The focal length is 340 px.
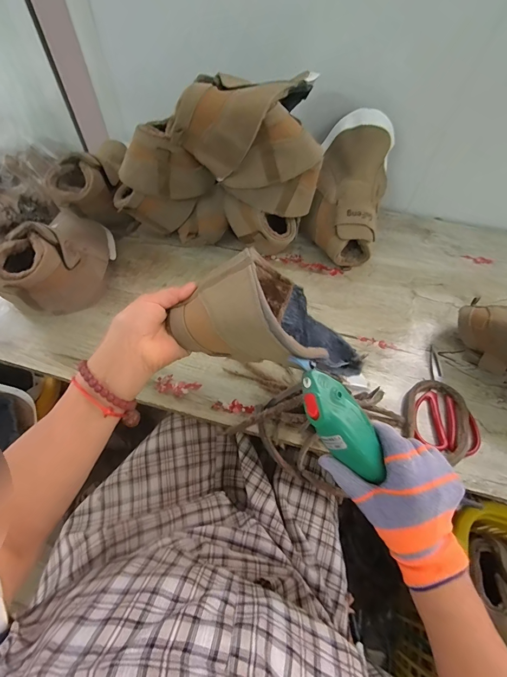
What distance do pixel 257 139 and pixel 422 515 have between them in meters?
0.502

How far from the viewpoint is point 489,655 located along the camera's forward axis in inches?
10.88

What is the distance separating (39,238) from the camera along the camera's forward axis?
1.667 ft

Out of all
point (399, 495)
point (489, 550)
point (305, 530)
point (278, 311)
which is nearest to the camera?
point (399, 495)

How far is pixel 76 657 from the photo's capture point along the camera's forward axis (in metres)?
0.205

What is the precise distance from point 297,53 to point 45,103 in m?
0.777

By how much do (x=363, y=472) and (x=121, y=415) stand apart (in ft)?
0.795

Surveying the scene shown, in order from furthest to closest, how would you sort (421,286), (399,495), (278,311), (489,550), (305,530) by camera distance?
1. (421,286)
2. (489,550)
3. (305,530)
4. (278,311)
5. (399,495)

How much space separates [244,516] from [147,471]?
0.531 ft

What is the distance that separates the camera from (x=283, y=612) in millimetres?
282

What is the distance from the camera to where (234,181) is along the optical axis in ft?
1.793

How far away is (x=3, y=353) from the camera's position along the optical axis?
22.68 inches

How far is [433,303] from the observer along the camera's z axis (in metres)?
0.681

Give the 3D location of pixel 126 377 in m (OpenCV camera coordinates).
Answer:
(-0.121, 0.037, 0.323)

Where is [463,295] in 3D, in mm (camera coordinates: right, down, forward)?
(429, -87, 693)

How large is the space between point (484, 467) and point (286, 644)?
42.3 cm

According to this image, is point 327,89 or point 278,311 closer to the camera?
point 278,311

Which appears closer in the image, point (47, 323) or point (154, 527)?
point (154, 527)

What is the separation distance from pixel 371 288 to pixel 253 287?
1.467 ft

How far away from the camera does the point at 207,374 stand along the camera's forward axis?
1.873 feet

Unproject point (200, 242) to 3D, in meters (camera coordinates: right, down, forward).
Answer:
(-0.107, -0.191, 0.676)

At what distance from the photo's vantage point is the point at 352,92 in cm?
74.7

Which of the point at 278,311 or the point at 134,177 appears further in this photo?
the point at 134,177
